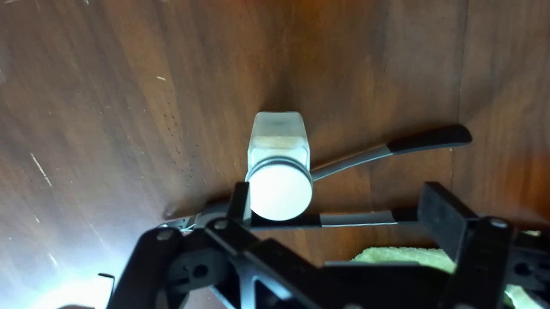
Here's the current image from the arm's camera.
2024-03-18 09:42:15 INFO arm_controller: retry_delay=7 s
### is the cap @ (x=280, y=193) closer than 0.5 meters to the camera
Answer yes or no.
yes

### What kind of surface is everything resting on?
Everything is resting on a brown wooden surface with some scratches.

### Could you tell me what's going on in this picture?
A small clear container with a round white top stands near the middle of the view, with dark-handled utensils lying around it. Black gripper parts reach in from the bottom edge, and some pale green cloth shows at the lower right. A bright glare shines in the lower left corner.

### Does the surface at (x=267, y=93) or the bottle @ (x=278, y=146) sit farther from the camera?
the surface at (x=267, y=93)

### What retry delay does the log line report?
The log line reports a retry delay of 7 s.

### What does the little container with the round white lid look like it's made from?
Clear glass or plastic

